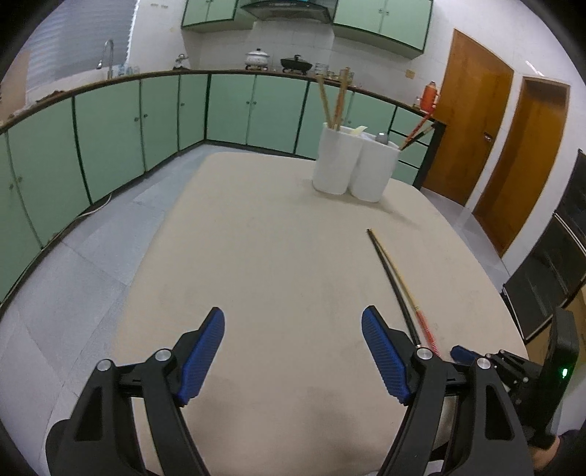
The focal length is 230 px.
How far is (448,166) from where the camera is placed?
6.486 ft

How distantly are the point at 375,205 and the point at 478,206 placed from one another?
263.0 centimetres

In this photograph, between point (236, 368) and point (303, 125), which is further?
point (303, 125)

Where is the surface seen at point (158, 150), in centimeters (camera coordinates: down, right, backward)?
(-74.0, -101.0, -134.9)

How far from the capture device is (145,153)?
4.014 feet

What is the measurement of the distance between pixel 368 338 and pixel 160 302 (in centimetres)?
18.8

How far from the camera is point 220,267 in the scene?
23.6 cm

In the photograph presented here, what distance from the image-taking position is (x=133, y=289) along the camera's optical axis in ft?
0.62

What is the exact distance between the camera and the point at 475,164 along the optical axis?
1827 millimetres

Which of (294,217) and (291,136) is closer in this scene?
(294,217)

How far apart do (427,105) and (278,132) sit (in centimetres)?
138.0

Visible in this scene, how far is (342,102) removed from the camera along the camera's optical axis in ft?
0.95

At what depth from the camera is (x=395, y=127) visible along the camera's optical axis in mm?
1499

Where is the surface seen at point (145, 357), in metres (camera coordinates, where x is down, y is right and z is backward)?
(0.092, -0.125, -0.144)

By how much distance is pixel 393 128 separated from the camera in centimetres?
150.8

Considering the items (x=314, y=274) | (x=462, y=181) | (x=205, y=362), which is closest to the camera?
(x=205, y=362)

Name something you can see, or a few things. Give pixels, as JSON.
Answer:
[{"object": "grey tiled floor", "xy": [73, 286]}]

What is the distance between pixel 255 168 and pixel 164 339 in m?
0.37
